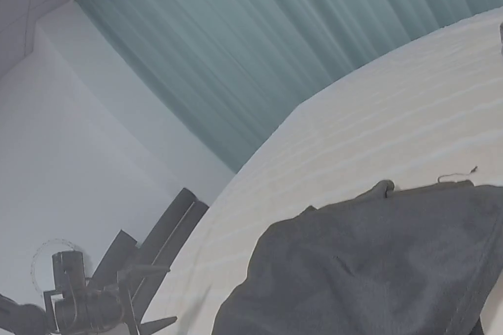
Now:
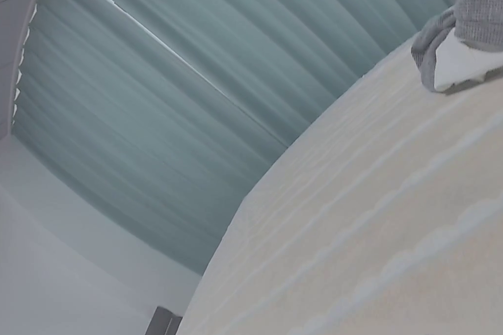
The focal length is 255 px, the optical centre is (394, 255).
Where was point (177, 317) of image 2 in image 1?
[200, 202]
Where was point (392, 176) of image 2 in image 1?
[466, 103]
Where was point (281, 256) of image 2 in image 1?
[363, 138]
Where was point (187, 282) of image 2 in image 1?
[216, 171]
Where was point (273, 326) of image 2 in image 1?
[356, 174]
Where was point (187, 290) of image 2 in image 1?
[216, 179]
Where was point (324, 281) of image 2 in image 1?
[407, 149]
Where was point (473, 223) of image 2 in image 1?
out of view
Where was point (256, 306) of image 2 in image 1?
[335, 166]
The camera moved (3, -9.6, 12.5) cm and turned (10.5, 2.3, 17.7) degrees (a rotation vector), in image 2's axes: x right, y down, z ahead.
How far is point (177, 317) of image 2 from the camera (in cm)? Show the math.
In image 1: (200, 202)
Lens distortion: too large to triangulate
Depth ≈ 176.6 cm
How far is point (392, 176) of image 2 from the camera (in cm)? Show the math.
In image 1: (466, 103)
Lens distortion: too large to triangulate
Depth ≈ 22.9 cm
